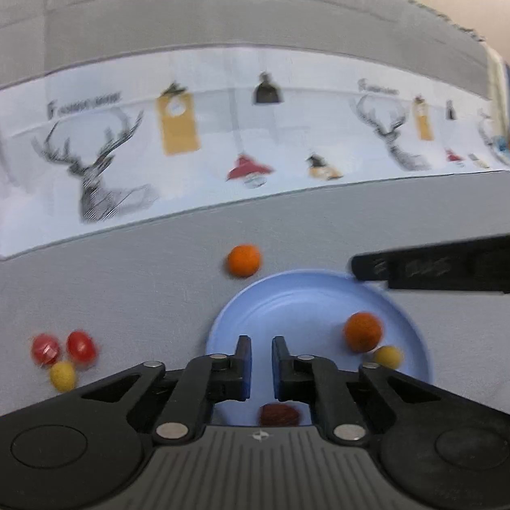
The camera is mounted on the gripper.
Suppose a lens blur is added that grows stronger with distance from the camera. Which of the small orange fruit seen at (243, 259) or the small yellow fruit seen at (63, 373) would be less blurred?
the small yellow fruit
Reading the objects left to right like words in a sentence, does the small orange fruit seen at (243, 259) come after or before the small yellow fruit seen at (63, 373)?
after
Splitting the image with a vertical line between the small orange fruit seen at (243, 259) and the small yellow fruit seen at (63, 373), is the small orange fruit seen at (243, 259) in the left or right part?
right
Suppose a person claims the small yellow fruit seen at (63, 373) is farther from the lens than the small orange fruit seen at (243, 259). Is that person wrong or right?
wrong
